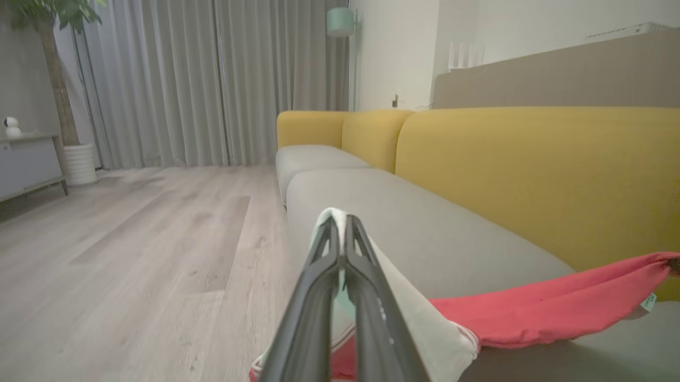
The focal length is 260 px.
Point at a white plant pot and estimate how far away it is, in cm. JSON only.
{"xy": [81, 175], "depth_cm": 226.9}
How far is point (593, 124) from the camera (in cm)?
55.6
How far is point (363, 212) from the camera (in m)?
0.747
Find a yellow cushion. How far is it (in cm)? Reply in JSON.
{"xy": [565, 171], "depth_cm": 59.5}
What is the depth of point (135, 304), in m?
0.884
